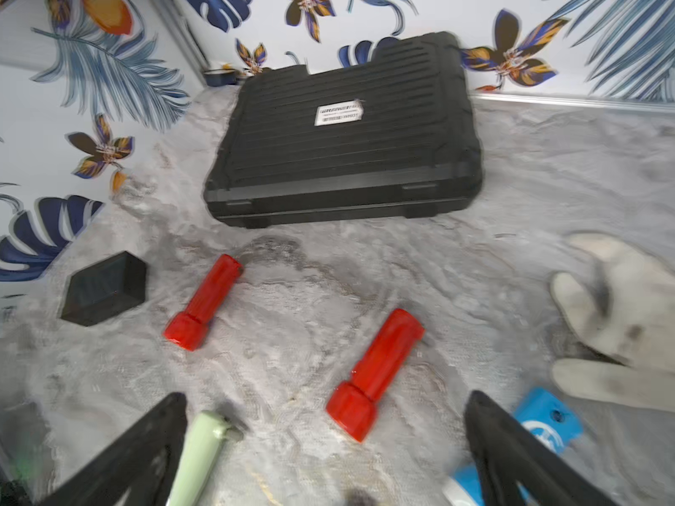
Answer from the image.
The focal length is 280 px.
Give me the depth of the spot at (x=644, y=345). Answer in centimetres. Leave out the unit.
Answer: 25.1
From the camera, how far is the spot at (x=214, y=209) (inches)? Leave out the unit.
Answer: 16.0
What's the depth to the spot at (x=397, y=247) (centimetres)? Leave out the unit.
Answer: 37.6
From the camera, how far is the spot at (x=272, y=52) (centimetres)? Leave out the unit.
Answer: 63.7
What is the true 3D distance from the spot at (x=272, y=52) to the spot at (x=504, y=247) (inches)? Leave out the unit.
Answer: 24.5
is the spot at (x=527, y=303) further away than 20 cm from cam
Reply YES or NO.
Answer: YES
